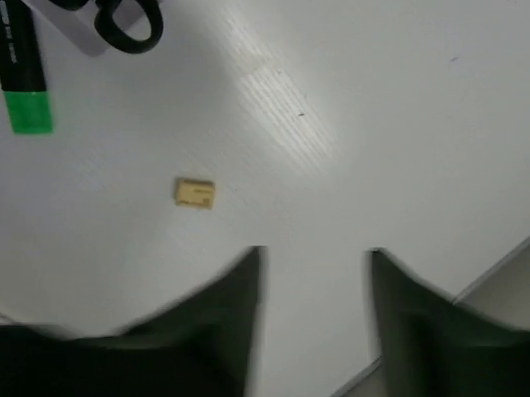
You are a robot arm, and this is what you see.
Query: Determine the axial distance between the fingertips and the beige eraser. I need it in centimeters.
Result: approximately 15.3cm
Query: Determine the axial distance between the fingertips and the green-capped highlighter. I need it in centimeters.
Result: approximately 17.5cm
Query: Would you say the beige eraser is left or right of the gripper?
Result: left
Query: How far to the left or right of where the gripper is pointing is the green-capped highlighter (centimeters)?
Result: left 20.6cm
